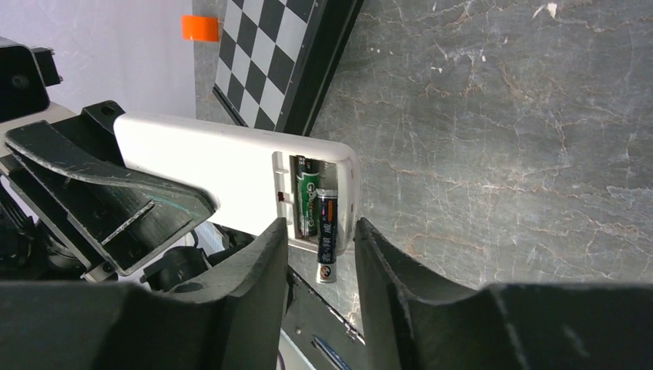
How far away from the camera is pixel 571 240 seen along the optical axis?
0.200 meters

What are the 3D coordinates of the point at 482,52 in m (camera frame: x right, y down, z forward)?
(0.103, -0.088, 0.216)

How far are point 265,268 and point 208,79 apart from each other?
20.11 inches

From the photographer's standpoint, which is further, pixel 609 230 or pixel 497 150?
pixel 497 150

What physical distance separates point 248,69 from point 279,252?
0.985 ft

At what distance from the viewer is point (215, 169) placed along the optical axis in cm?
15.7

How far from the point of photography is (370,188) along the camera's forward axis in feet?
1.037

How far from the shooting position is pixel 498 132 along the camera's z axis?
21.9 cm

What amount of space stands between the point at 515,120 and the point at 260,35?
0.817ft

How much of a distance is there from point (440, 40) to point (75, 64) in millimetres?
563

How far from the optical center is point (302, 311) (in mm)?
451

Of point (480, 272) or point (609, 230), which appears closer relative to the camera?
point (609, 230)

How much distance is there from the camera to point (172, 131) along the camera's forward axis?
157 mm

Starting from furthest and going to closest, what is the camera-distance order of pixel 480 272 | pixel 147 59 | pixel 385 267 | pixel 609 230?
pixel 147 59, pixel 480 272, pixel 609 230, pixel 385 267

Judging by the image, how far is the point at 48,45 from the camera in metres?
0.494

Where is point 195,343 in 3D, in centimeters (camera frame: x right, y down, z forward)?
(-2.0, 2.5, 5.2)

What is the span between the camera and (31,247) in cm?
24.4

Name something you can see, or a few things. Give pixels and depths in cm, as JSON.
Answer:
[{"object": "table", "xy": [500, 154], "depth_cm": 22.1}, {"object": "dark battery", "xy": [328, 235], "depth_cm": 14.4}, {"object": "remote control", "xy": [208, 157], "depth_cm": 15.5}, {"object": "green battery", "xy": [308, 199], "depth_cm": 14.8}, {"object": "checkered board", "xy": [269, 46], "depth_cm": 32.6}]
